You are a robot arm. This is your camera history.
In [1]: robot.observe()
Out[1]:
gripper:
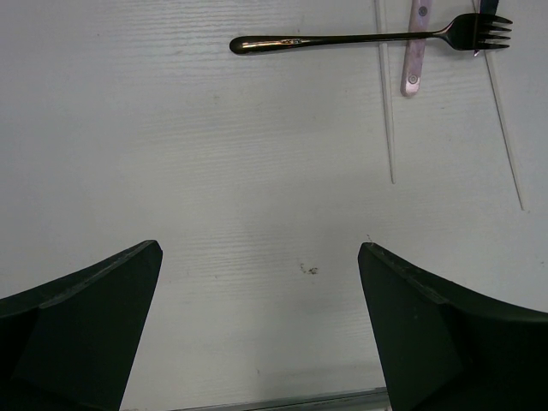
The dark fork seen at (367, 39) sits 0.184 meters from the gripper's fingertips.
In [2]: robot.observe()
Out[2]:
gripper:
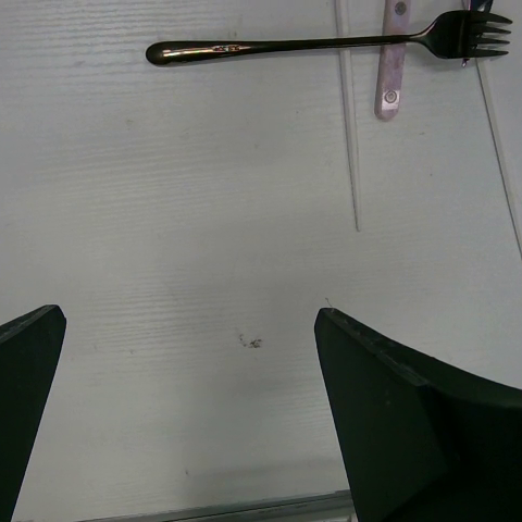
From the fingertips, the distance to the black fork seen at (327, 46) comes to 0.182 meters.
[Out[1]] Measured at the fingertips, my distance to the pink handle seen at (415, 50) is 0.202 meters.
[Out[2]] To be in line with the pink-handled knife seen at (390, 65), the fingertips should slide 0.112 meters right.
